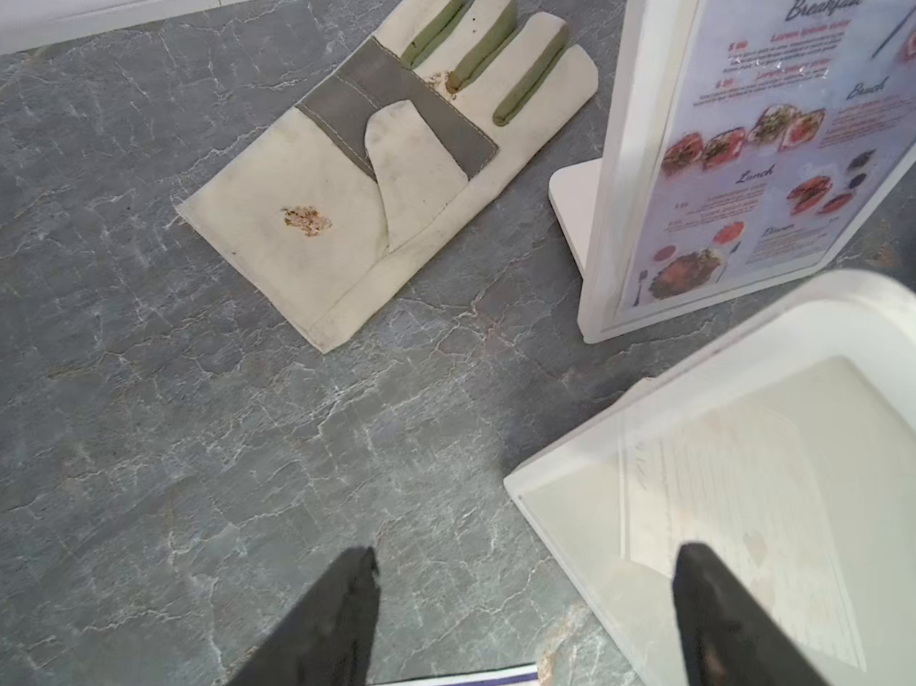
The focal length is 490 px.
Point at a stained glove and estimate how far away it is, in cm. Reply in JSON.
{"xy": [373, 170], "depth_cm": 30.8}
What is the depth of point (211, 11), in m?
0.340
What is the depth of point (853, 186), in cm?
24.5
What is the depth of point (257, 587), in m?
0.248
